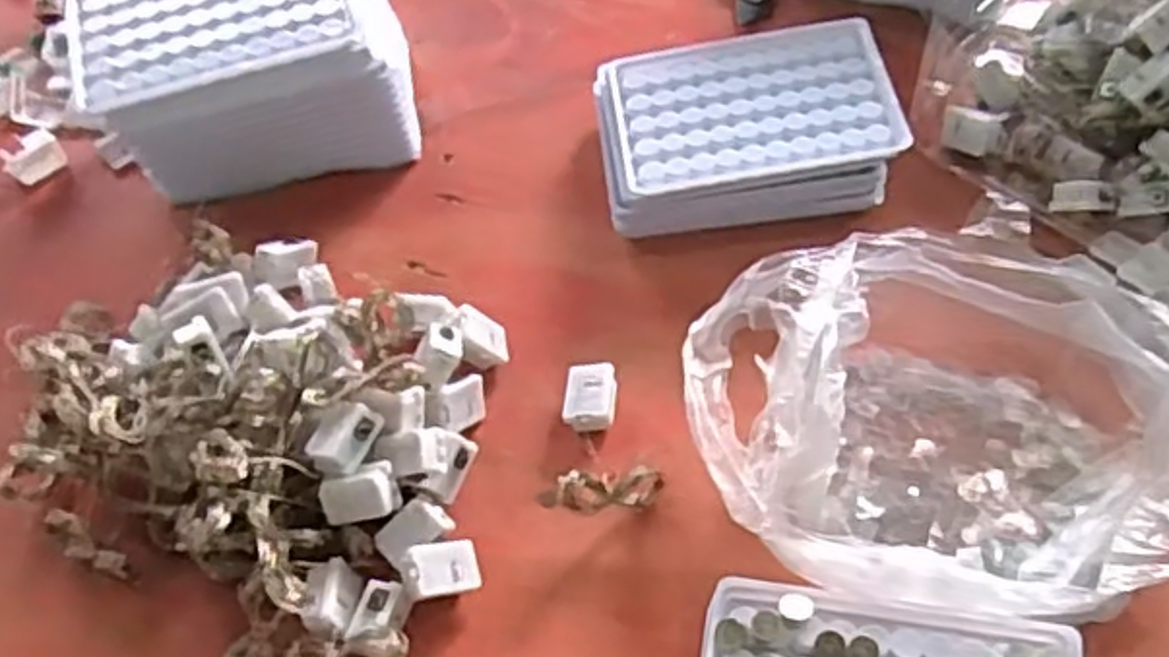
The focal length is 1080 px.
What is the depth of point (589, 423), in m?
0.424
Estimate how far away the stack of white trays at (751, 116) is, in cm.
52.5
